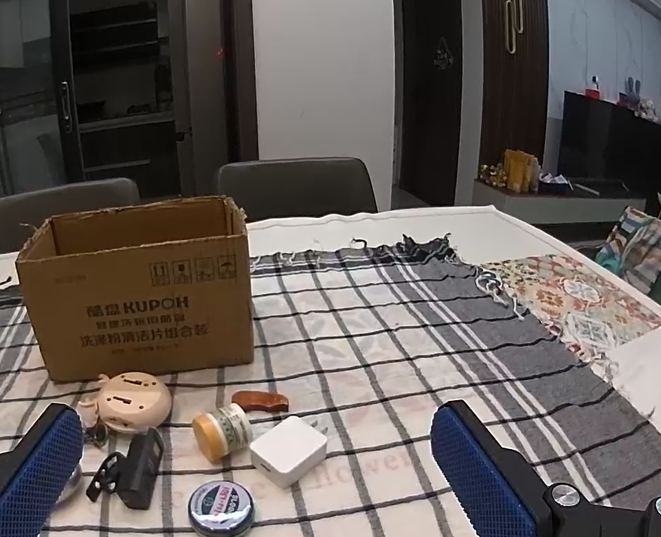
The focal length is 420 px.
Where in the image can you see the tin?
(222,509)

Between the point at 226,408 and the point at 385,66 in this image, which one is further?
the point at 385,66

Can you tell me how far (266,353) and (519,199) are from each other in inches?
101.61

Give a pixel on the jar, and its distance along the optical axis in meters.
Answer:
[223, 431], 0.316 meters

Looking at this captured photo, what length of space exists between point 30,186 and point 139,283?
1576 millimetres

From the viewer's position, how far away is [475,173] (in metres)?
2.96

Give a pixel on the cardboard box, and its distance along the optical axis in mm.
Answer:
[139,313], 376 mm

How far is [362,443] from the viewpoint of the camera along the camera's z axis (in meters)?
0.36

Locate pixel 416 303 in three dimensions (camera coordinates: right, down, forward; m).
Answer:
(0.121, 0.048, 0.589)

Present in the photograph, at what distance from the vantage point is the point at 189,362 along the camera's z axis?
0.42m

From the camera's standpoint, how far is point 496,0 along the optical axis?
236.9 centimetres

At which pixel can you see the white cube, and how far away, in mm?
(288,450), 319 mm

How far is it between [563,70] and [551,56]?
180 mm

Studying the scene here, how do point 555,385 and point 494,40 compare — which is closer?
point 555,385

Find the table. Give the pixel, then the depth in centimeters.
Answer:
[387,533], 27.3 centimeters

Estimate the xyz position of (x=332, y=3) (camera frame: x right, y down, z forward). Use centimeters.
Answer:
(5.3, -105.7, 146.6)

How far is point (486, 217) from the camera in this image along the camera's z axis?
3.199ft

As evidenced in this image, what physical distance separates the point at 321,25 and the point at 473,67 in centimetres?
171.2

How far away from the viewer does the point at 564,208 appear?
277.2cm

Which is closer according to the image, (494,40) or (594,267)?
(594,267)

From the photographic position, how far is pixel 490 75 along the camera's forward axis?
2607 mm

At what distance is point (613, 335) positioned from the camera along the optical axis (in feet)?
1.72
